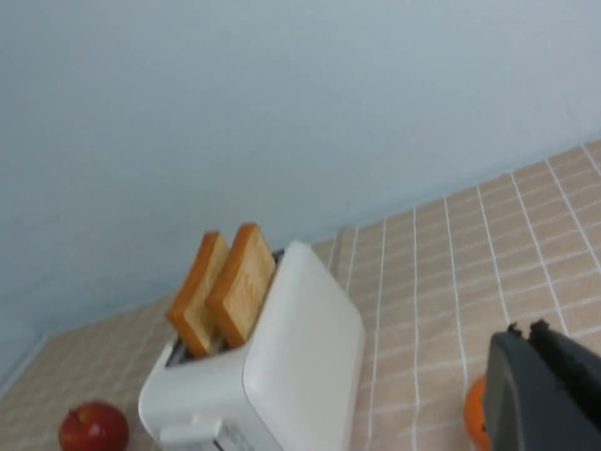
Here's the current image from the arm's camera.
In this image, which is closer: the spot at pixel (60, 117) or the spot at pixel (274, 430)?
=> The spot at pixel (274, 430).
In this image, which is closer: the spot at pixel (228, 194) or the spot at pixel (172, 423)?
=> The spot at pixel (172, 423).
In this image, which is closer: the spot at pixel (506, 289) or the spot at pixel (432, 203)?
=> The spot at pixel (506, 289).
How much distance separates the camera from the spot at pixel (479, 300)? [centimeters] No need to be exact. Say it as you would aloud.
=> Sixty-one centimetres.
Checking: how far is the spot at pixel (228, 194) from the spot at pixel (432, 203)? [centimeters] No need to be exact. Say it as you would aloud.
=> Thirty-two centimetres.
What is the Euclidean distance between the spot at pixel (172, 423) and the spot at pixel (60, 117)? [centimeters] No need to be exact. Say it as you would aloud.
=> Sixty-two centimetres.
